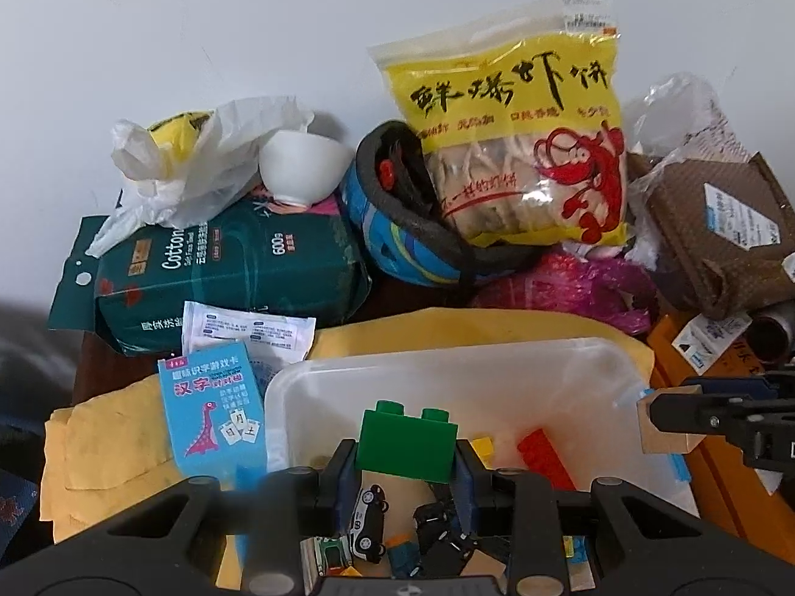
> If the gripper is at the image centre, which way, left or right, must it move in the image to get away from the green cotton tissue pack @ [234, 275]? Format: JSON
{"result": "right"}
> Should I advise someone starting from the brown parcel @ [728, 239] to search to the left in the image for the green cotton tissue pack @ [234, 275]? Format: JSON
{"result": "yes"}
